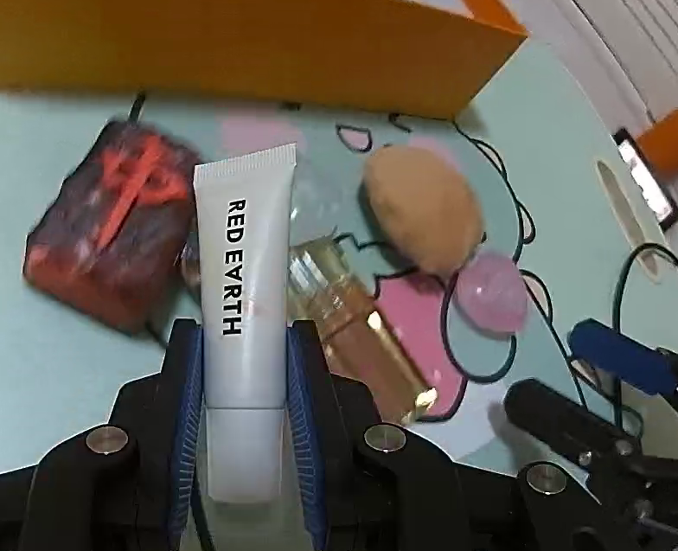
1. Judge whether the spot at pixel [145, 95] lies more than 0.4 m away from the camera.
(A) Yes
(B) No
B
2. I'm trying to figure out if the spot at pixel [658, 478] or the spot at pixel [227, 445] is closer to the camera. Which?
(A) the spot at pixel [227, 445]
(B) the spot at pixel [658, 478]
A
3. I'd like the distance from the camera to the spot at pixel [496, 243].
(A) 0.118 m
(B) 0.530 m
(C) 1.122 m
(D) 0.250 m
D
